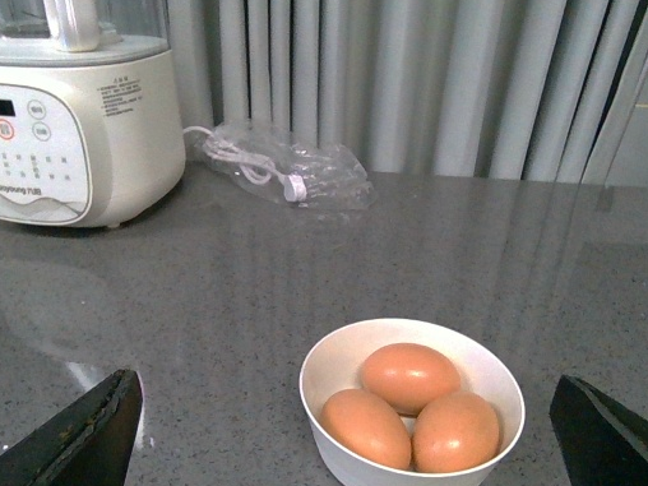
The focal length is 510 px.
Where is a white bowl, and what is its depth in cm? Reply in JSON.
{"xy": [331, 365], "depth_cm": 30.4}
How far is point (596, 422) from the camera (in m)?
0.087
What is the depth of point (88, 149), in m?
0.452
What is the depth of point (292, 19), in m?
0.624
